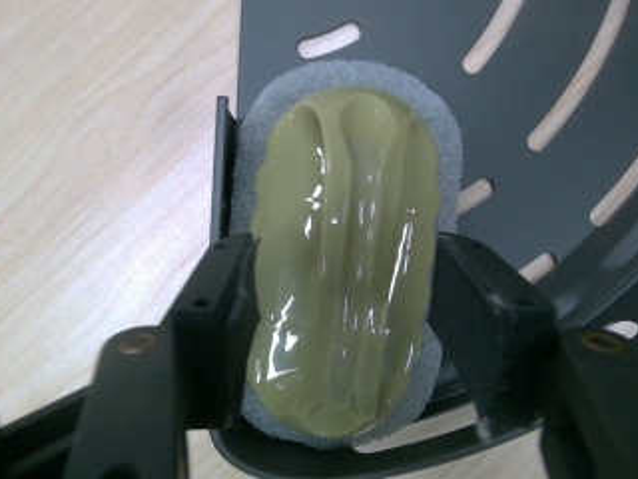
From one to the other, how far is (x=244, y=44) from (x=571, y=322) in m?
0.172

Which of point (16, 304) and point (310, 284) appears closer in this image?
point (310, 284)

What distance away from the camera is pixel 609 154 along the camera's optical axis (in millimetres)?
177

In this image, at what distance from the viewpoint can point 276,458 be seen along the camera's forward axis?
148mm

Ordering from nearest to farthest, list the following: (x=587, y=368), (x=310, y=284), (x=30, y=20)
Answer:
(x=587, y=368), (x=310, y=284), (x=30, y=20)

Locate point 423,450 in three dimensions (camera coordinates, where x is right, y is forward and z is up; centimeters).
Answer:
(3.6, 14.8, -7.2)

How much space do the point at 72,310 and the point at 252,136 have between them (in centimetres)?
10.3

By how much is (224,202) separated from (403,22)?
10.5cm

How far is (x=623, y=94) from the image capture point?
176mm

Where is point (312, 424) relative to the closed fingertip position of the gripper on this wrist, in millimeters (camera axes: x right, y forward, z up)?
(-8, 21, -50)

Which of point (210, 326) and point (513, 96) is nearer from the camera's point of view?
point (210, 326)

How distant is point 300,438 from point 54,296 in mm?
112

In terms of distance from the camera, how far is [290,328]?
12.9 centimetres

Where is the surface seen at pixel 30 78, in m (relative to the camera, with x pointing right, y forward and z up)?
(-0.112, 0.162, 0.062)

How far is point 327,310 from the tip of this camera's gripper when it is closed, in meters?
0.012

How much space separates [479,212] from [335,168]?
94 mm

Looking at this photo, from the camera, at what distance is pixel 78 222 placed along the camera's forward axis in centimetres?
16.9

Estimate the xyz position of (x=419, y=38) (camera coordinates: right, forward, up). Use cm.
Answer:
(3.9, 17.0, 7.8)

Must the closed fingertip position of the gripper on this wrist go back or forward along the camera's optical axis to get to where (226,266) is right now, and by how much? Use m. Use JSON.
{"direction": "back", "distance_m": 0.027}

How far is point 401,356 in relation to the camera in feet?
0.419

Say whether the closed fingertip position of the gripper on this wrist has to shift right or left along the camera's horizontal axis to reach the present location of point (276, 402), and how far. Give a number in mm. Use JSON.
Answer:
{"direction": "left", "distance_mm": 19}

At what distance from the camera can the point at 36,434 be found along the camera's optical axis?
0.060m

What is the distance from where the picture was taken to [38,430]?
0.060 meters

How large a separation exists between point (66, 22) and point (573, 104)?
0.201 m

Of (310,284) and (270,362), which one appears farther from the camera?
(270,362)

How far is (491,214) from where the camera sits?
0.177 meters

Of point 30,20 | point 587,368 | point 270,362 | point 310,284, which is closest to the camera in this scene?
point 587,368
